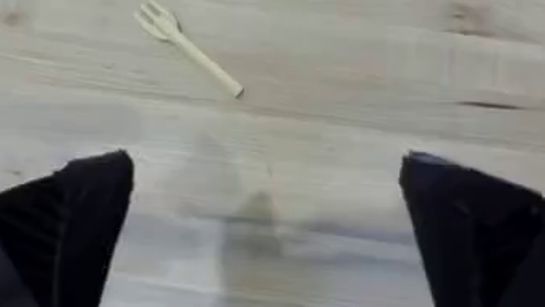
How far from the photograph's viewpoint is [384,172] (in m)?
0.483

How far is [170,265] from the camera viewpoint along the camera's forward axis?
18.57 inches

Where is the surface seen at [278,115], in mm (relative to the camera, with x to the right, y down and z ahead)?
(5, -32, 486)

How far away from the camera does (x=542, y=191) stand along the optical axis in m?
0.486

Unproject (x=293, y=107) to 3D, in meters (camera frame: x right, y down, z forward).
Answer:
(0.017, -0.038, 0.487)

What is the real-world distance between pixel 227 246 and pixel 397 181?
0.146m

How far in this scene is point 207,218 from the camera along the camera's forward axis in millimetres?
476

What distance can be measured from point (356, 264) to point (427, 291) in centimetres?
6.0

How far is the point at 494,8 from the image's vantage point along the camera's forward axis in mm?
501

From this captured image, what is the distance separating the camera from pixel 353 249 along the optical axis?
1.563ft

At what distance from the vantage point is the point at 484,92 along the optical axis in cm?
49.3

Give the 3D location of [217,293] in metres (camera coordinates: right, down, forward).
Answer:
(-0.043, 0.110, 0.470)

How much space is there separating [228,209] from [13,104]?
0.197 meters

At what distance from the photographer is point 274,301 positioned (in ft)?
1.546

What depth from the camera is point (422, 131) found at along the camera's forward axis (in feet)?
1.602

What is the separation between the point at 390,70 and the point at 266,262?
188 millimetres

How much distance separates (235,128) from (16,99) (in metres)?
0.182

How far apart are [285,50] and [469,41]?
156 millimetres
